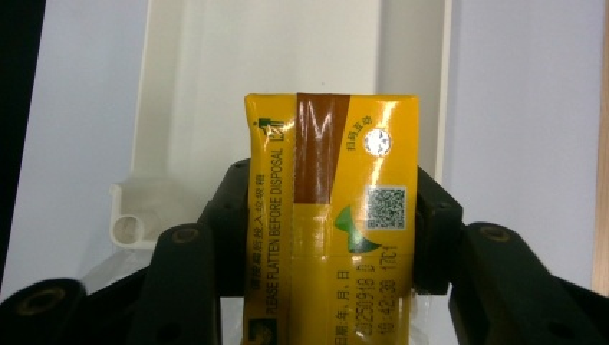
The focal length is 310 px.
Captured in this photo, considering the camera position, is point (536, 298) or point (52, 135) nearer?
point (536, 298)

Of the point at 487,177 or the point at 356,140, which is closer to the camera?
the point at 356,140

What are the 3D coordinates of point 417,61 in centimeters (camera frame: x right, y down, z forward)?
(8.0, -7.8, 21.9)

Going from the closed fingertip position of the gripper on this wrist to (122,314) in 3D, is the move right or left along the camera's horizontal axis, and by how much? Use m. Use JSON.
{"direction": "left", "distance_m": 0.045}

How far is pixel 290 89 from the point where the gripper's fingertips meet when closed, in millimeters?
171

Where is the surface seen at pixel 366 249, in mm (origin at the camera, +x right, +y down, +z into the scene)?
(15, 18, 73)

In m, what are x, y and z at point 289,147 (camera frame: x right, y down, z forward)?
(-0.003, -0.006, 0.070)

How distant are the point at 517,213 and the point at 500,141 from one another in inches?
2.58

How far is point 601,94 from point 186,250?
1.256ft

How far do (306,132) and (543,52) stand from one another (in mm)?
325

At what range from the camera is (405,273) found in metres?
0.07

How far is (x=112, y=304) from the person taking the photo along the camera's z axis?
6.2cm

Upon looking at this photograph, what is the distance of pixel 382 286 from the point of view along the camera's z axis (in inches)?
2.92

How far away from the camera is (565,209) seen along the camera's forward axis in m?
0.28

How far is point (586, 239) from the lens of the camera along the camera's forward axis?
27.8 cm

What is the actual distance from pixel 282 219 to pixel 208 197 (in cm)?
19.6

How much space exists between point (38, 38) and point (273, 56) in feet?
0.64

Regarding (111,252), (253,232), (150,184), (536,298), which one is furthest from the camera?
(111,252)

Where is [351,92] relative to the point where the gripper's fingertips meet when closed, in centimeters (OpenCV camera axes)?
(3.1, -7.4, 15.3)

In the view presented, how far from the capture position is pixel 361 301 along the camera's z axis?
7.4 centimetres

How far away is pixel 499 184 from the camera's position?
276 millimetres

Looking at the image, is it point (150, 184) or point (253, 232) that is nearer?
point (253, 232)

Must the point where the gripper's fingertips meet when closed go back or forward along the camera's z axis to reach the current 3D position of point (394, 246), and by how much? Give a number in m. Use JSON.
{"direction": "back", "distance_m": 0.038}

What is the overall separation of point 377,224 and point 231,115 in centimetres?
21.1

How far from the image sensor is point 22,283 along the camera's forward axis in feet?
0.80

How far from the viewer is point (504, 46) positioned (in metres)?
0.28

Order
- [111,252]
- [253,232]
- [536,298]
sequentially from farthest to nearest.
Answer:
[111,252]
[253,232]
[536,298]
